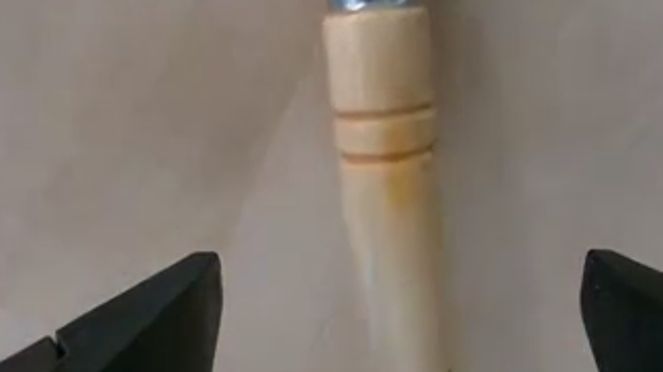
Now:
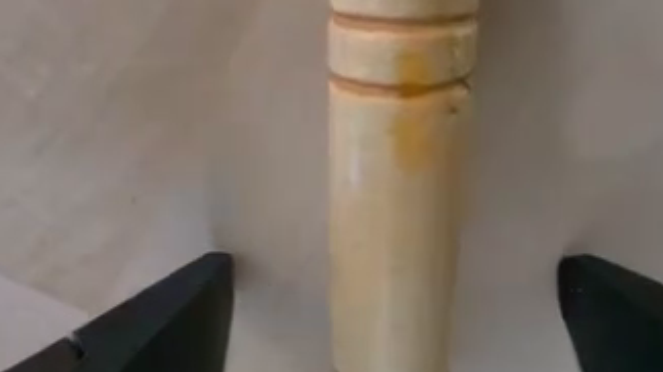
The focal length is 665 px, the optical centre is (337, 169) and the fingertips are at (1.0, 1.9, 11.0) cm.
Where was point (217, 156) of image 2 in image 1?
[255, 236]
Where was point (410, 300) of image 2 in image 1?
[416, 306]
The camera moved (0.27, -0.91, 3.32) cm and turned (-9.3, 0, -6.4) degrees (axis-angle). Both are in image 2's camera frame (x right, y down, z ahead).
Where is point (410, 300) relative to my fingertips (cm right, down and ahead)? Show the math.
Same point in image 1: (416, 306)
Lens distortion: small
With the camera's turn undone = (416, 306) rotated by (9.3, 0, 6.4) degrees = (405, 204)
Shift in y = 204 - 300 = -96 px
Pixels from centre = 204 - 169 = 35 px
Depth = (focal length * move down - pixels from centre * move ahead) / shift = (665 * (-0.91) - 35 * 3.32) / (-96) = (-605.15 - 116.2) / (-96) = -721.35 / (-96) = 7.5 cm
Right of the camera = (x - centre x) * depth / focal length = (410 - 337) * 7.5 / 665 = 0.8 cm
Down from the camera = (y - centre y) * depth / focal length = (300 - 169) * 7.5 / 665 = 1.5 cm
From the fingertips = (right, down, depth) - fingertips = (0.8, 1.5, 7.5) - (1.0, 1.9, 11.0) = (-0.2, -0.4, -3.5) cm
Would closing now pinch that exact spot? maybe
